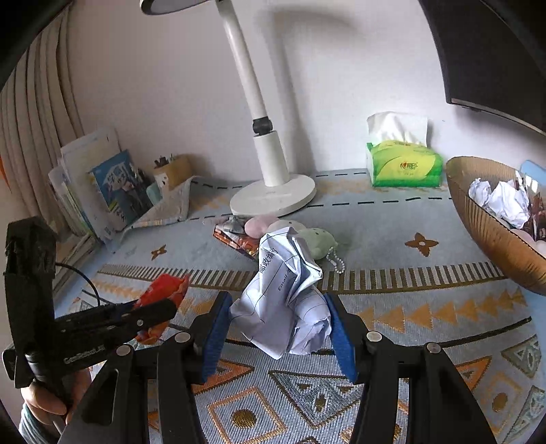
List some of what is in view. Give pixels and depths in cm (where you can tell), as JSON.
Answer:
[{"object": "crumpled white printed paper ball", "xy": [290, 301], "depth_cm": 10.7}, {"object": "ribbed brown bowl", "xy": [491, 232]}]

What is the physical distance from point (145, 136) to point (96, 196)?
0.706 feet

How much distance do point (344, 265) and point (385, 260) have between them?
0.147 ft

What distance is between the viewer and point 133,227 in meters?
0.399

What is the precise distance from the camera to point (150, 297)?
158 mm

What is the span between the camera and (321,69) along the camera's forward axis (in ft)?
0.948

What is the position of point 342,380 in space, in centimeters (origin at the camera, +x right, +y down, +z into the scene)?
(4.8, 9.8, 12.1)

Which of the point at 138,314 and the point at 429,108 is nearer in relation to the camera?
the point at 138,314

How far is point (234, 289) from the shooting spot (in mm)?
221

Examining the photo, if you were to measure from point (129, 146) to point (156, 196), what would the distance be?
216 millimetres

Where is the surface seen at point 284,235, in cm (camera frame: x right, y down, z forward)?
(0.5, -0.3, 10.4)

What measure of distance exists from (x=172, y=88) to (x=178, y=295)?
0.480m

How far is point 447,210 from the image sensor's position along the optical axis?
228 mm

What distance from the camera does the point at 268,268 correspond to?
0.102m

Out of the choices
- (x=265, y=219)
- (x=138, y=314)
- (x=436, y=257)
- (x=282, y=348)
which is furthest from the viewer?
(x=265, y=219)

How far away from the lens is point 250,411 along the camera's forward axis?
0.116 m

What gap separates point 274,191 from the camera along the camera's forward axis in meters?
0.366

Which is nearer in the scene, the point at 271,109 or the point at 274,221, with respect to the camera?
the point at 274,221
